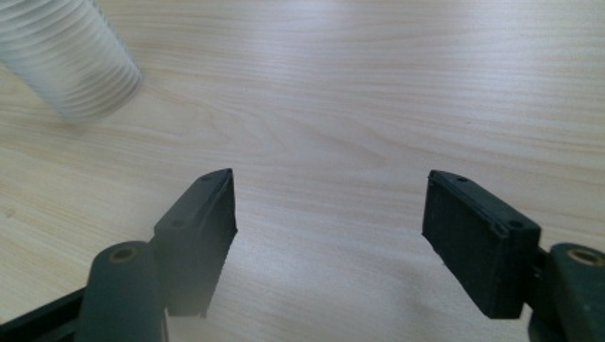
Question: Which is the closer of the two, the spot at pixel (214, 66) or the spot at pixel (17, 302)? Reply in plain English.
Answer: Between the spot at pixel (214, 66) and the spot at pixel (17, 302), the lens is nearest to the spot at pixel (17, 302).

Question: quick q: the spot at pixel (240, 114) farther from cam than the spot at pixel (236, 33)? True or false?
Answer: false

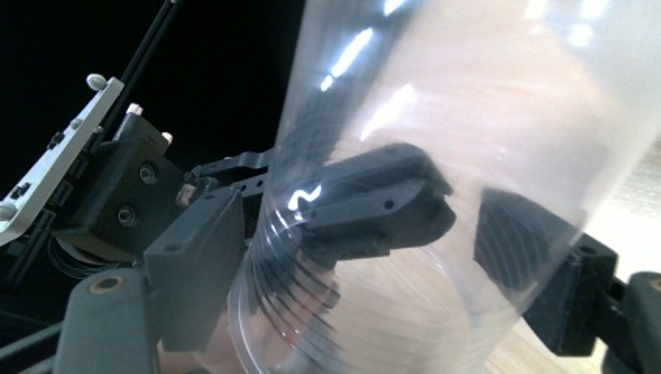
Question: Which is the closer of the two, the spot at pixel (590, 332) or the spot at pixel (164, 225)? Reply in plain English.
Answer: Between the spot at pixel (590, 332) and the spot at pixel (164, 225), the lens is nearest to the spot at pixel (590, 332).

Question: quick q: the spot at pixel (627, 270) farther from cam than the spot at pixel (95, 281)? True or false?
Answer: true

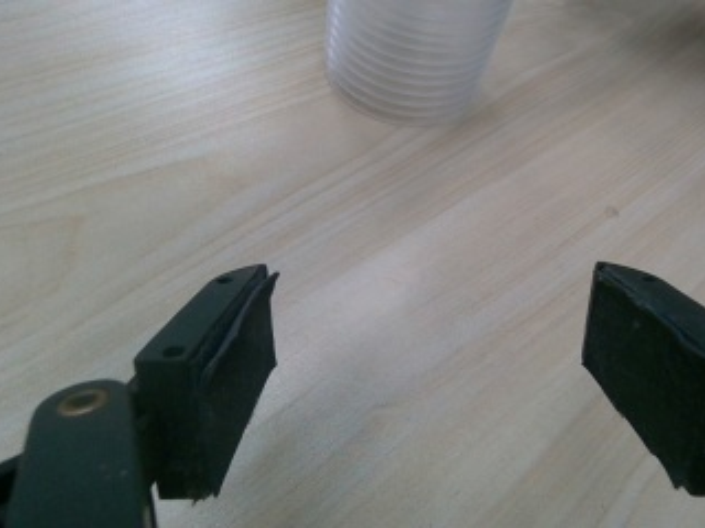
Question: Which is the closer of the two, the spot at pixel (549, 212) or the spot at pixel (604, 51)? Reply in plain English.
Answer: Between the spot at pixel (549, 212) and the spot at pixel (604, 51), the lens is nearest to the spot at pixel (549, 212).

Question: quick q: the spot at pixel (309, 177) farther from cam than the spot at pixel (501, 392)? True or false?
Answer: true

